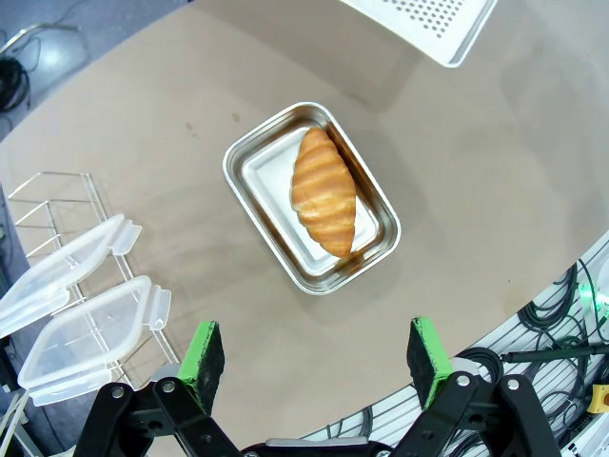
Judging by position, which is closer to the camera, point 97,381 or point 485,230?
point 97,381

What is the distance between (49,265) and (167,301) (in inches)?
7.30

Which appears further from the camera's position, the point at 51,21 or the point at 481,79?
the point at 51,21

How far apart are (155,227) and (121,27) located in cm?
135.2

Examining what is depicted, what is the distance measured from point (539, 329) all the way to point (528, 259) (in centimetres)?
26.8

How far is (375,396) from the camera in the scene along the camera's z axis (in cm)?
42.0

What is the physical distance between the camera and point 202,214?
0.399 meters

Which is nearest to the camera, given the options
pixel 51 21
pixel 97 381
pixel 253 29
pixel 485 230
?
pixel 97 381

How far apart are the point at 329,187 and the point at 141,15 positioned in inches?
56.32

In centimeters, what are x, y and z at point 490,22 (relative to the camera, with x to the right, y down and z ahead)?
(27.8, -30.8, 39.6)

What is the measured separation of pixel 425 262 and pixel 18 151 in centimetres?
60.4

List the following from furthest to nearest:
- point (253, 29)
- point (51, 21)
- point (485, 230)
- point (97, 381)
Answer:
point (51, 21) → point (485, 230) → point (253, 29) → point (97, 381)

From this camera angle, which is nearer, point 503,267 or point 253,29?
point 253,29

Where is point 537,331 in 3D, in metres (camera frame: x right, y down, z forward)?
(0.475, 0.210, 0.571)

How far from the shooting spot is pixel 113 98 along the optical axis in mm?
385

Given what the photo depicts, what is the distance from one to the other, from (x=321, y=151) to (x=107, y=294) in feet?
0.980

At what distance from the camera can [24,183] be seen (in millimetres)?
386

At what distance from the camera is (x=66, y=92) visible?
1.251 feet

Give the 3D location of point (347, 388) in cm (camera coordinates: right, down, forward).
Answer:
(5.7, 20.9, 41.8)

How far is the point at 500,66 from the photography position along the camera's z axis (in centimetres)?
40.1

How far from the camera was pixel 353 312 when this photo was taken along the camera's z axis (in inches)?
16.21

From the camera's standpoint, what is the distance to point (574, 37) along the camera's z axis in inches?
15.86

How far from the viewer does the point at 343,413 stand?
420mm
